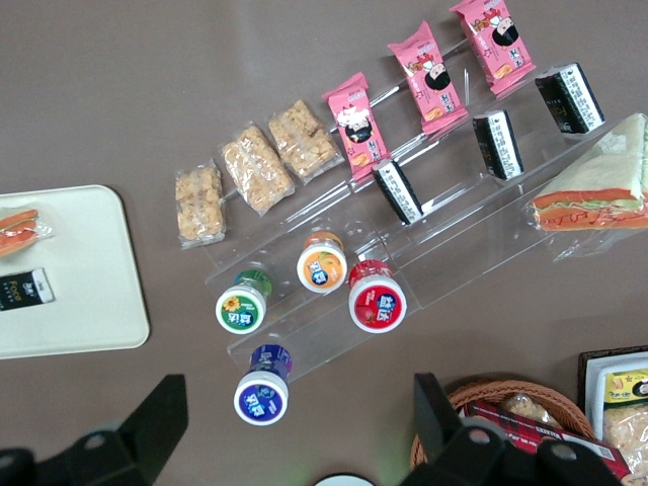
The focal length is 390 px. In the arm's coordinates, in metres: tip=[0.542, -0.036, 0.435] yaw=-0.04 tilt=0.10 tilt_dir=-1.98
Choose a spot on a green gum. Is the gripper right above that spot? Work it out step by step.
Green gum: pixel (243, 304)
Going straight down, the gripper lands at: (334, 213)
Offset right in the image ~ -0.099 m
Offset up in the image ~ -0.078 m
Image right, in the arm's axes = (cos(yaw), sin(yaw)) = (cos(-0.04), sin(-0.04)) = (0.999, -0.040)
Image up, in the arm's axes = (-sin(yaw), cos(yaw)) = (0.040, 0.999)
Move = offset right * image right + offset up * image up = -0.099 * (0.999, -0.040) + (-0.078) * (0.040, 0.999) = (-0.102, -0.074) m
Goal = tip + move = (0.542, -0.036) + (-0.102, -0.074) = (0.440, -0.110) m
Distance to move = sqrt((-0.102)**2 + (-0.074)**2) = 0.126 m
Lined up (within 0.02 m)? 0.126 >= 0.02, so no
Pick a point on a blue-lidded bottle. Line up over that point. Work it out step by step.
Blue-lidded bottle: pixel (261, 394)
Going straight down, the gripper lands at: (334, 213)
Offset right in the image ~ -0.070 m
Offset up in the image ~ -0.152 m
Image right, in the arm's axes = (cos(yaw), sin(yaw)) = (cos(-0.04), sin(-0.04)) = (0.999, -0.040)
Image up, in the arm's axes = (-sin(yaw), cos(yaw)) = (0.040, 0.999)
Move = offset right * image right + offset up * image up = -0.070 * (0.999, -0.040) + (-0.152) * (0.040, 0.999) = (-0.076, -0.149) m
Goal = tip + move = (0.542, -0.036) + (-0.076, -0.149) = (0.466, -0.185) m
Distance to move = sqrt((-0.076)**2 + (-0.149)**2) = 0.167 m
Already lined up (within 0.02 m)? 0.167 >= 0.02, so no
